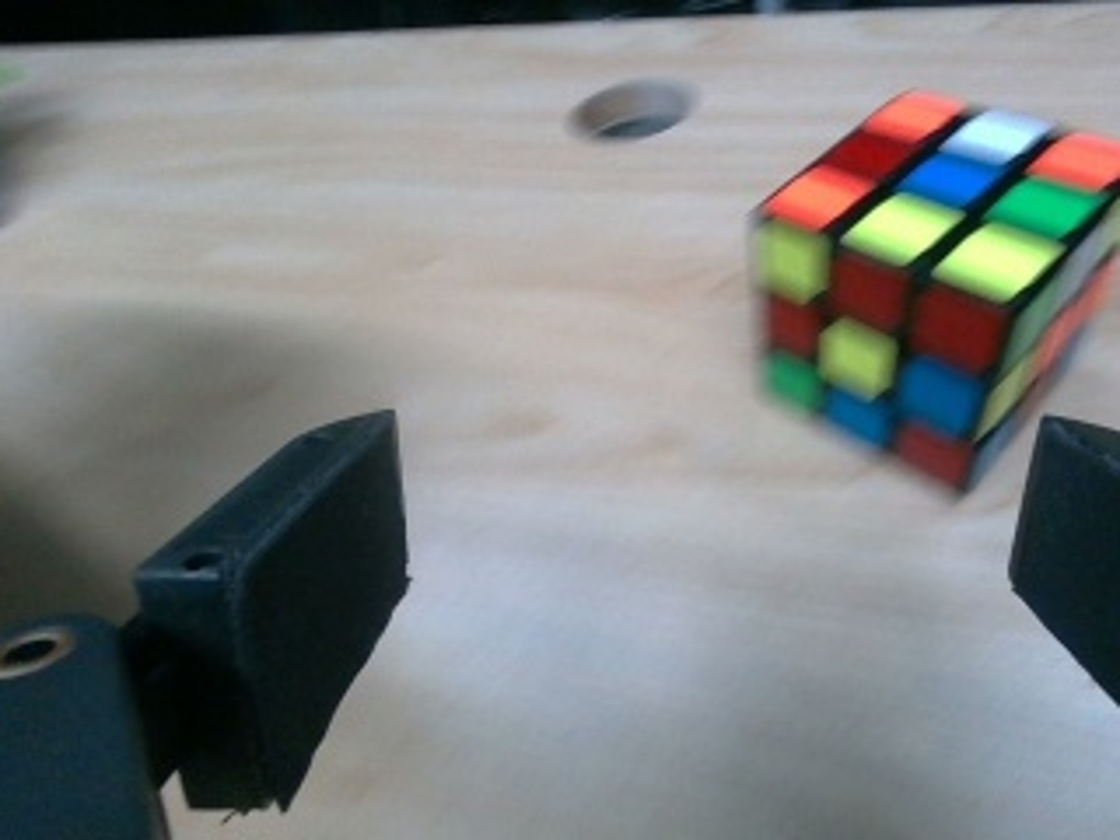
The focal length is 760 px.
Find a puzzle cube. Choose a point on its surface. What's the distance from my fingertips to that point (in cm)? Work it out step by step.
Where the fingertips would meet: at (692, 463), depth ≈ 11.2 cm
Puzzle cube: at (939, 239), depth ≈ 13.9 cm
Forward = object depth − fingertip depth = 13.9 − 11.2 = 2.7 cm
Right of the fingertips ≈ 4.7 cm
Down from the fingertips ≈ -3.9 cm
Distance = √(forward² + right² + down²) = √(2.7² + 4.7² + (-3.9)²) = 6.7 cm
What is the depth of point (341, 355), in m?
0.23
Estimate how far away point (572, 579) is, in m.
0.17
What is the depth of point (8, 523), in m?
0.21
